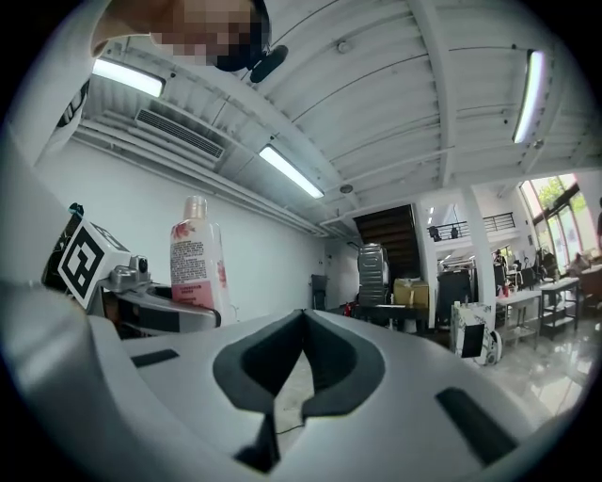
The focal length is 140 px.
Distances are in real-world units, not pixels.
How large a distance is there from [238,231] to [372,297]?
3042mm

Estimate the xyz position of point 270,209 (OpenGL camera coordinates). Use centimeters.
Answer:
(-67.9, 69.0, -290.9)

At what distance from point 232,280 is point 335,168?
8.836 feet

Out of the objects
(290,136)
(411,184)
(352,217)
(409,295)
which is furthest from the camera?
(352,217)

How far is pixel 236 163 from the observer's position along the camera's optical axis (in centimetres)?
213.0

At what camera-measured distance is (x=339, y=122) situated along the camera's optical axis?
1.422 metres

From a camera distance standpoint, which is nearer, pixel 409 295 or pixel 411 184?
pixel 409 295

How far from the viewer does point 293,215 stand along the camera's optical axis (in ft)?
10.588

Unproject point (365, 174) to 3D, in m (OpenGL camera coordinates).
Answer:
(0.959, 1.035, -1.953)

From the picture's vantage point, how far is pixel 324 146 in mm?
1794

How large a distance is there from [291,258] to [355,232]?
222.8 cm

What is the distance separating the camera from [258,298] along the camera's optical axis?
276.4cm

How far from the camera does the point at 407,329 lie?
2.041 metres

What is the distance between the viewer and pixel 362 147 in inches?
68.48

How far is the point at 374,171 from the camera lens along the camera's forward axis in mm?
1869

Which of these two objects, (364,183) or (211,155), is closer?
(211,155)

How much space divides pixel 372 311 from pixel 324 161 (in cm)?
246.1

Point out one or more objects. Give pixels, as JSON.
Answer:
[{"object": "bottle", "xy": [196, 266]}]
